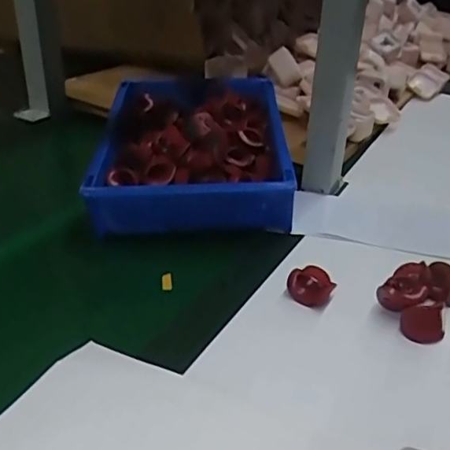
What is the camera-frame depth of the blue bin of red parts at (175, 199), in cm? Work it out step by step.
Opposite edges: (79, 187), (297, 186)
Real span parallel to the image plane: about 26.7 cm
Apparent span = sqrt((297 - 79)^2 + (187 - 186)^2) = 218 px
Focal length: about 550 px
Distance = focal length * real span / apparent span = 550 * 26.7 / 218 = 67.4 cm
